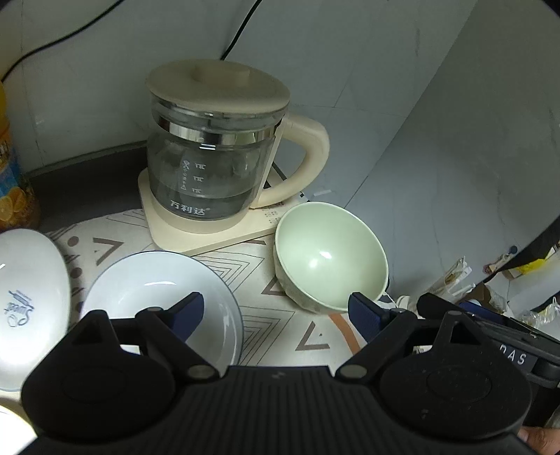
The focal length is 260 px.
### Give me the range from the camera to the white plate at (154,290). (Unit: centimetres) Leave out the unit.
26.9

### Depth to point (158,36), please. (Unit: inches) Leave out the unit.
9.3

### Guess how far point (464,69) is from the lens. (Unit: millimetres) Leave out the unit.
516

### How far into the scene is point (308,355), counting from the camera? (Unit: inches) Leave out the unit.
11.4

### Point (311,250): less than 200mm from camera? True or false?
false

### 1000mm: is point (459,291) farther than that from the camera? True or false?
false

